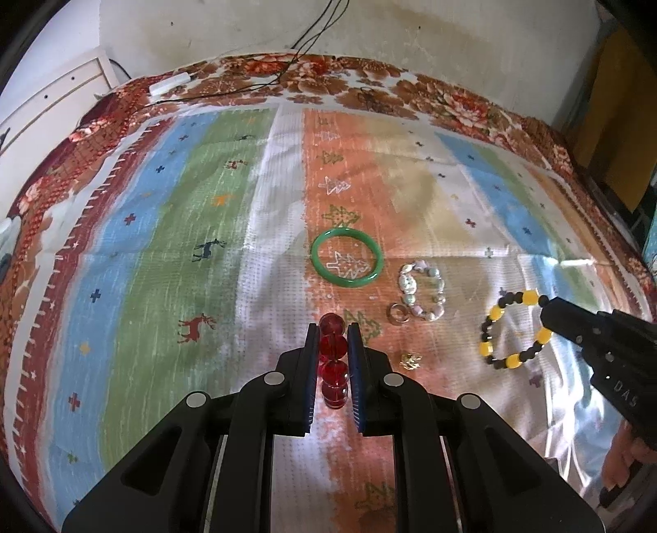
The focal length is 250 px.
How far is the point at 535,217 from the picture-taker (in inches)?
15.17

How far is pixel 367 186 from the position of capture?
0.335 m

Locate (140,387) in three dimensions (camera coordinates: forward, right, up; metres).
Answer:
(0.144, -0.157, -0.095)

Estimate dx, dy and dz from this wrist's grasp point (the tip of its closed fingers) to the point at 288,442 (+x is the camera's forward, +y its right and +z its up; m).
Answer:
(0.017, -0.031, -0.087)

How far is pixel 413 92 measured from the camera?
640 millimetres

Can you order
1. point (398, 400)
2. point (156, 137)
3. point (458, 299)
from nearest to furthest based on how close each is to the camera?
point (398, 400) → point (458, 299) → point (156, 137)

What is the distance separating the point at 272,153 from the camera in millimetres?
352

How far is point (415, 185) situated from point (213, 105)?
49.7cm

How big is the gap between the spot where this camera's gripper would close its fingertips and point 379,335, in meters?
0.095

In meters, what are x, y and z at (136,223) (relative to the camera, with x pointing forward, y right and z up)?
(0.241, -0.244, 0.059)

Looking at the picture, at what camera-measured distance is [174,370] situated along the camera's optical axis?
161mm

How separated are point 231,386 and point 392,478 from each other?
143 millimetres

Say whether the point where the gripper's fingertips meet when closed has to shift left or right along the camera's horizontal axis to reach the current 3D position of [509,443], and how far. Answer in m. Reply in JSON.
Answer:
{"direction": "right", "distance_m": 0.048}

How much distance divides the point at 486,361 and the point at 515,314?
0.082 metres

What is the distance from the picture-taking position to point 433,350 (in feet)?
0.690

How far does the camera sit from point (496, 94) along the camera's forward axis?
708 mm

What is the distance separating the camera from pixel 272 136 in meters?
0.383

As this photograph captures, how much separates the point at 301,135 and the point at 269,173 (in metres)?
0.130

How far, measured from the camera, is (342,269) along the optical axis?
25.0cm

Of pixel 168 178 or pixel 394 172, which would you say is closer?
pixel 168 178

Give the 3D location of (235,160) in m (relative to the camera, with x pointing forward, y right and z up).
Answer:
(0.332, -0.146, 0.166)

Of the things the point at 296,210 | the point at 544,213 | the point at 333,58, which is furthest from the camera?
the point at 333,58

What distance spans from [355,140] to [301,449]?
17.88 inches

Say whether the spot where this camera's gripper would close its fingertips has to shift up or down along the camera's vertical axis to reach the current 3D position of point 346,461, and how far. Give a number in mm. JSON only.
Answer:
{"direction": "down", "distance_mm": 105}

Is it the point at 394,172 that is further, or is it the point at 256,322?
the point at 394,172

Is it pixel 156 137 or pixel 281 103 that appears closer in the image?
pixel 156 137

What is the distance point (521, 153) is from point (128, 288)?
108.5cm
